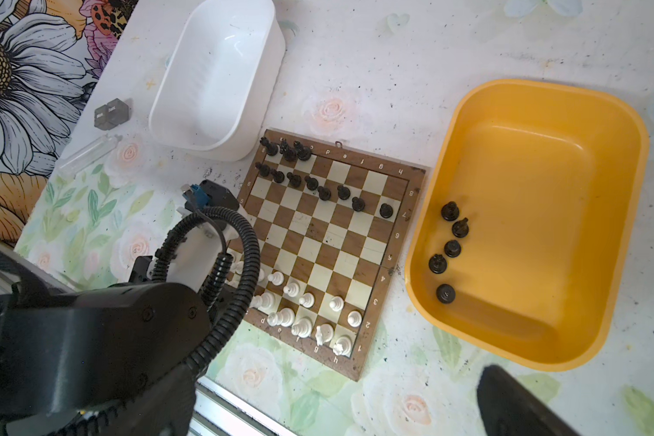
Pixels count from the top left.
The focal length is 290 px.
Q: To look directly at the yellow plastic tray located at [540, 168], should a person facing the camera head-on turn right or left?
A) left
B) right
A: A) left
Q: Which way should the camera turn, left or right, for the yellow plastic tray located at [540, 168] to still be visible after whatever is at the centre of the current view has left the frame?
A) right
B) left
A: A) right
